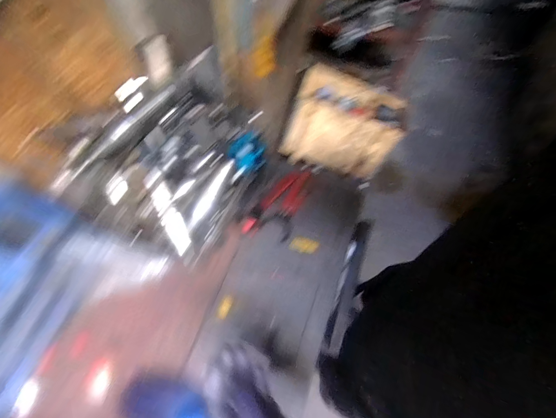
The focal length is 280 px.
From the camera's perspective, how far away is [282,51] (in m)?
1.39

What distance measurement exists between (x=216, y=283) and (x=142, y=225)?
197 mm

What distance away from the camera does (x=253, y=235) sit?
631mm

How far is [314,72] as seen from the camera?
1285 mm

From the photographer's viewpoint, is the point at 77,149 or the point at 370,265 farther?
the point at 370,265

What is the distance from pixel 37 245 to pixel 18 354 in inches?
7.40

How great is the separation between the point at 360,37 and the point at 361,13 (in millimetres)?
103

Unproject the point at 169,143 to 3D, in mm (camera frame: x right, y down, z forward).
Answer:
(-250, -151, 639)

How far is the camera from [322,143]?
1.37 meters

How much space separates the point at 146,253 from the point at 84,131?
26.5cm

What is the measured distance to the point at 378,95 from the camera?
1300 millimetres

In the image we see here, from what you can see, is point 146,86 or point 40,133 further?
point 146,86

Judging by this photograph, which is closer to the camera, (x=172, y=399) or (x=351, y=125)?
(x=172, y=399)

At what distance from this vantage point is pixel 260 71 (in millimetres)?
555

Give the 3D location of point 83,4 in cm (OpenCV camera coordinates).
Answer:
(-36.3, -38.2, 52.1)

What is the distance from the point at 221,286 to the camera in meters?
0.59

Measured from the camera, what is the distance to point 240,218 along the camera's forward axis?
0.63 meters

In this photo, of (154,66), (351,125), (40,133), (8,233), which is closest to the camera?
(8,233)

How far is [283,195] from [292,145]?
80.5 centimetres

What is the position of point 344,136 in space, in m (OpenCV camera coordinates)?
(0.312, -0.341, 1.306)

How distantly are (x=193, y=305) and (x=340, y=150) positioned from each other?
1.06 m

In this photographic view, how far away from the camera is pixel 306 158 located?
145.0cm

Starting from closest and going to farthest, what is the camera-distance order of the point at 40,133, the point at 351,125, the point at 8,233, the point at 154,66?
the point at 8,233 < the point at 40,133 < the point at 154,66 < the point at 351,125
